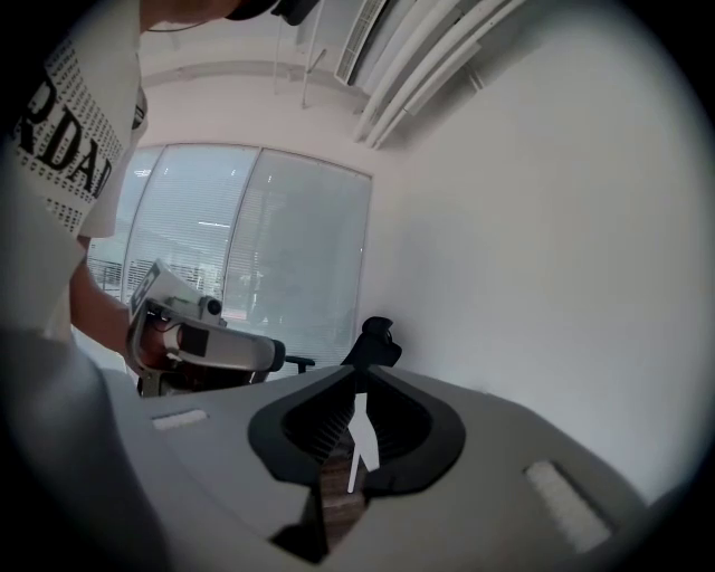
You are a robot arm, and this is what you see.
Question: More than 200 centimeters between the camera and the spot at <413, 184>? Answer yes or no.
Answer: no

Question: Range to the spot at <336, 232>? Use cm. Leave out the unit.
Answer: 139.0

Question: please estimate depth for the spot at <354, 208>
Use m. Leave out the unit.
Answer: 1.441

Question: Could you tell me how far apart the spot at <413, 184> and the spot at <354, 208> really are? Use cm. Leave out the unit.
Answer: 57.6

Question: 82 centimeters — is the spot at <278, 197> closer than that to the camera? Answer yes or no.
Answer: no

